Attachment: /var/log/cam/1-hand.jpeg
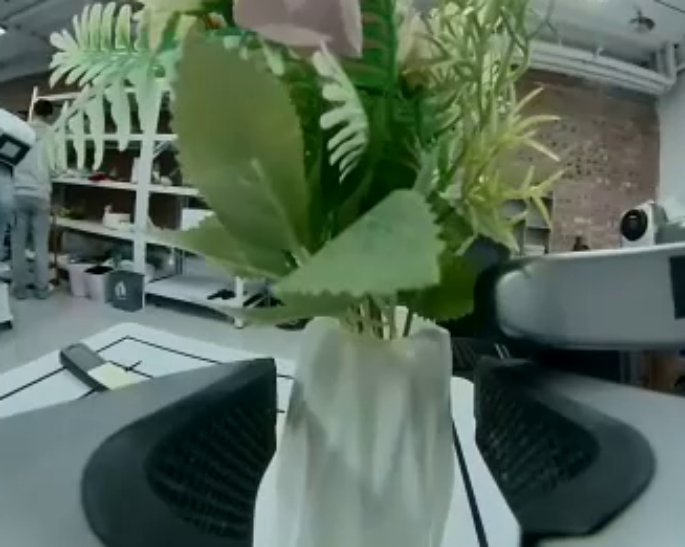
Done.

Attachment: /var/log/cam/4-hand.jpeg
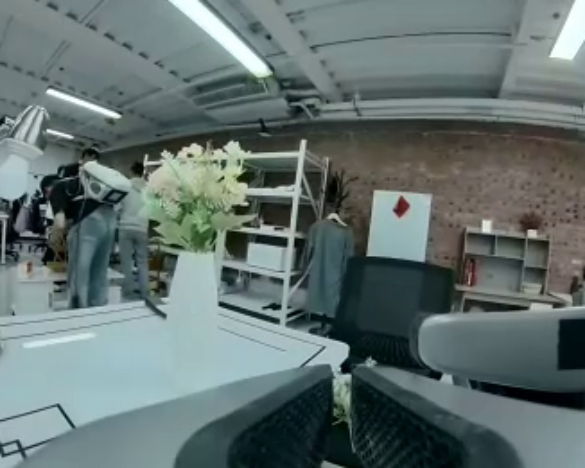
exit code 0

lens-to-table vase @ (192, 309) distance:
0.4 meters
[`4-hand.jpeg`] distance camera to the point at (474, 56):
1.9 meters
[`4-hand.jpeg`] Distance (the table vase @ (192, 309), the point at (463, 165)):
3.0 meters
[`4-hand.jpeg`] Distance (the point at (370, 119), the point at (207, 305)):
3.1 meters
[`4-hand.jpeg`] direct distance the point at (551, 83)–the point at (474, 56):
0.9 meters
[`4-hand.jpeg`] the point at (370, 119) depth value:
2.9 meters
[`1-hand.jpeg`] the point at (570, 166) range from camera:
2.4 meters
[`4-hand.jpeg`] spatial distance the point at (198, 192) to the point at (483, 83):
3.2 meters
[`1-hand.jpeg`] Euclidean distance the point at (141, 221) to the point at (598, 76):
4.2 meters
